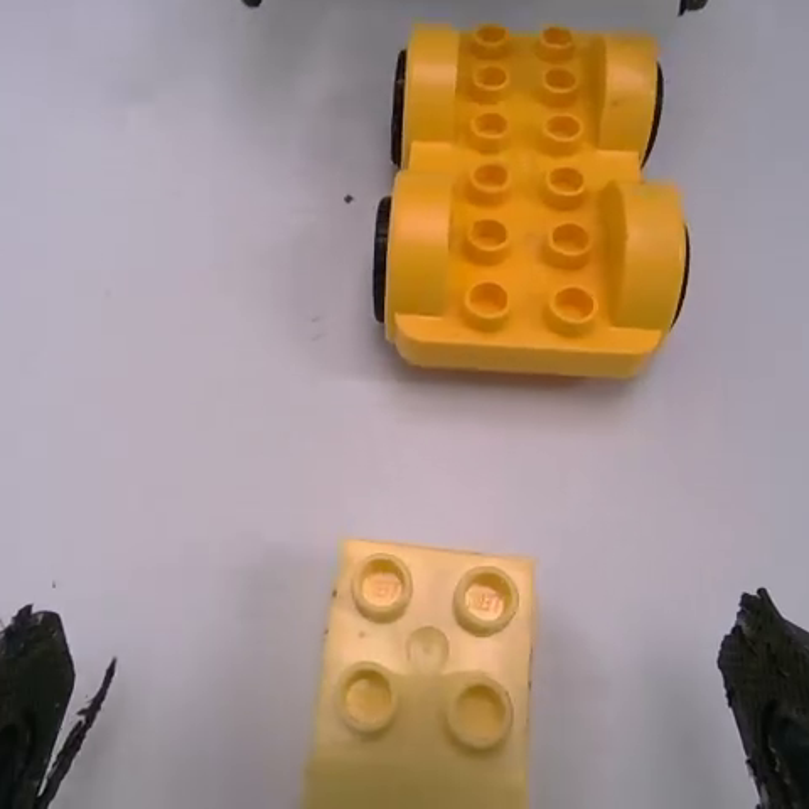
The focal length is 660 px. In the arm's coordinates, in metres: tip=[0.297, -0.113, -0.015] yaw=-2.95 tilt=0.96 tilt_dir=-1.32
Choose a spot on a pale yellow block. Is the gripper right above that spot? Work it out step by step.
Pale yellow block: at (422, 676)
Where the gripper would land: (391, 655)
Offset right in the picture ≈ 0.004 m
Offset up in the picture ≈ -0.003 m
Picture right, in the arm's axes = (cos(yaw), sin(yaw)) = (cos(-2.95), sin(-2.95)) = (-0.982, -0.190)
Picture up, in the arm's axes = (-sin(yaw), cos(yaw)) = (0.190, -0.982)
Move = offset right × picture right + offset up × picture up = 0.004 × (-0.982, -0.190) + (-0.003) × (0.190, -0.982) = (-0.004, 0.002) m
Goal = tip + move = (0.297, -0.113) + (-0.004, 0.002) = (0.293, -0.111) m
Length of the move = √((-0.004)² + 0.002²) = 0.004 m
Lined up (within 0.02 m)? 0.004 < 0.02, so yes
